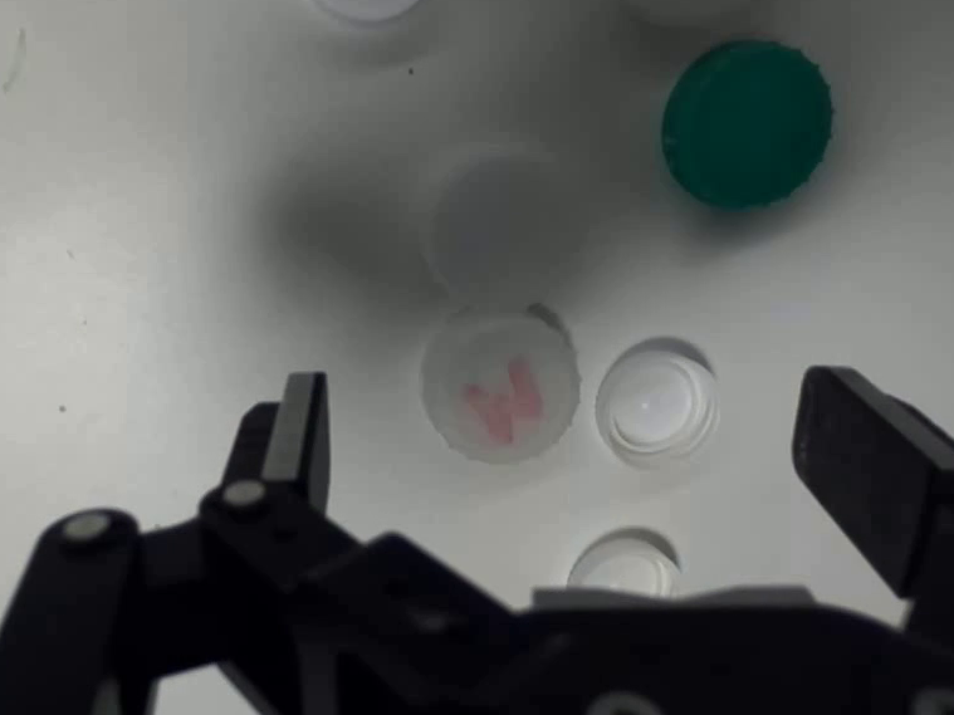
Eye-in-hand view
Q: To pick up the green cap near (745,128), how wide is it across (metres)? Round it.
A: ~0.04 m
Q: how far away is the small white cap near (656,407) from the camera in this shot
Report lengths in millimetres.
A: ~229 mm
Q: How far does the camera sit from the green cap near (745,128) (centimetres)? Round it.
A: ~21 cm
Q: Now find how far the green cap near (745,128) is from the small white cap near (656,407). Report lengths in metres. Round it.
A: ~0.07 m
